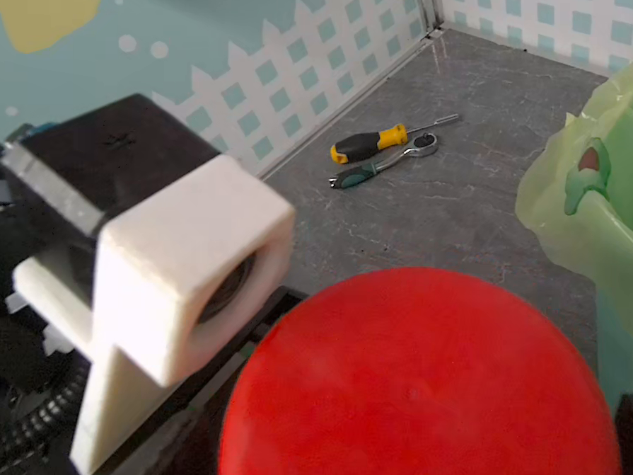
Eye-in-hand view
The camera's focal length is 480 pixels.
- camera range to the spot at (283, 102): 77 centimetres
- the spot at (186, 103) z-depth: 69 centimetres
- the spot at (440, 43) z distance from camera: 76 centimetres
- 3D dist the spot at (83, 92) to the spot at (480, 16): 60 centimetres
